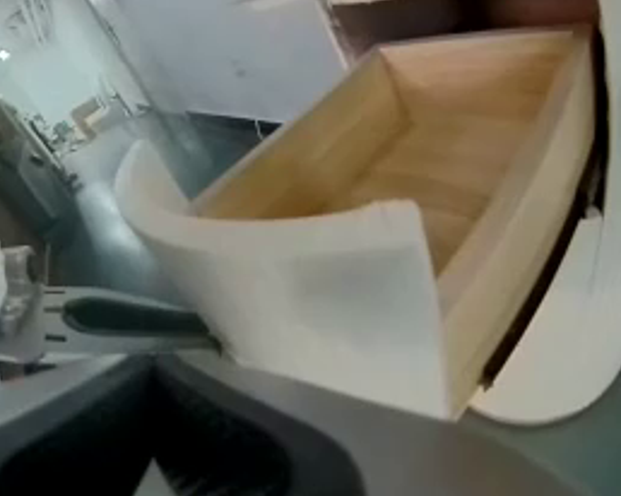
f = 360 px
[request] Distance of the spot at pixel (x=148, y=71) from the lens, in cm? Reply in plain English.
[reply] Measured from the camera, the spot at pixel (x=148, y=71) is 274.4 centimeters away.
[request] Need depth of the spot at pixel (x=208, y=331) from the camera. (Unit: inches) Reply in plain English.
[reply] The depth of the spot at pixel (x=208, y=331) is 8.5 inches.
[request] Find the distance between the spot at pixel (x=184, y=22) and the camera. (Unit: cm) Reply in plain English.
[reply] The spot at pixel (x=184, y=22) appears at a camera distance of 164.1 centimeters.
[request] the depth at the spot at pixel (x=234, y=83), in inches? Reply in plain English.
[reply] Relative to the camera, the spot at pixel (x=234, y=83) sits at a depth of 69.8 inches.
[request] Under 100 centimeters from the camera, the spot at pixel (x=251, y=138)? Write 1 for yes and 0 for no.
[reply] 0
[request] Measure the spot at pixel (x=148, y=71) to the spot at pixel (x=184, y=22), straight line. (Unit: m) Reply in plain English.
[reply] The distance of the spot at pixel (x=148, y=71) from the spot at pixel (x=184, y=22) is about 1.386 meters.
